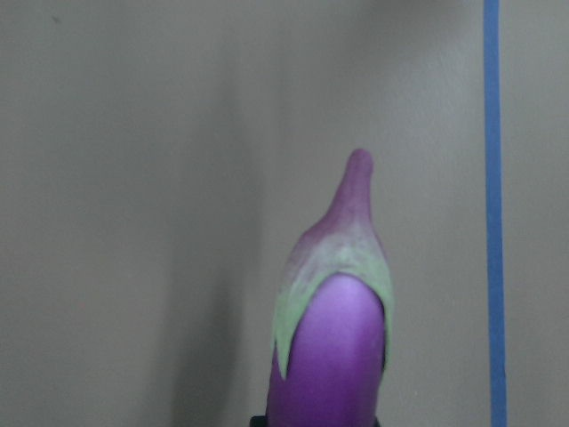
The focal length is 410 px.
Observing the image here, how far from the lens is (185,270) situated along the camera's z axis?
0.821 ft

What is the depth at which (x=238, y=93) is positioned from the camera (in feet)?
0.85

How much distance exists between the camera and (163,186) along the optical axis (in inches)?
10.00

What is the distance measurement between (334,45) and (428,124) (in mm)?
78

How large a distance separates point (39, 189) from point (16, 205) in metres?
0.02

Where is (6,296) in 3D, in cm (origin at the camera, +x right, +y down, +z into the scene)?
(-16.6, 4.9, 24.6)

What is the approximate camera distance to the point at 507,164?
26.3cm

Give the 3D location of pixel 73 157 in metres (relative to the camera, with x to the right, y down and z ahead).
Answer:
(-0.131, -0.036, 0.256)

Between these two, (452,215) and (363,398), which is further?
(452,215)

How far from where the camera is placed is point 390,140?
261mm

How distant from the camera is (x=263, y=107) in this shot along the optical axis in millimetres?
260

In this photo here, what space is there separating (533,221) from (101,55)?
0.962ft

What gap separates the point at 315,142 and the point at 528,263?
0.505 feet

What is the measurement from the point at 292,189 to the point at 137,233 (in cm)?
9.9

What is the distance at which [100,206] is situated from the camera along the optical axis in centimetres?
25.3

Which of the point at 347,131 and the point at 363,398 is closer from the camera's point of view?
the point at 363,398

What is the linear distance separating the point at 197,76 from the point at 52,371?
199mm

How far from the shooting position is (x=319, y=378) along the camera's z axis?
10.0 cm

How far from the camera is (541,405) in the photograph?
0.25m

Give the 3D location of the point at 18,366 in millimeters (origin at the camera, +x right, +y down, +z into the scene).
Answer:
(-158, 90, 243)
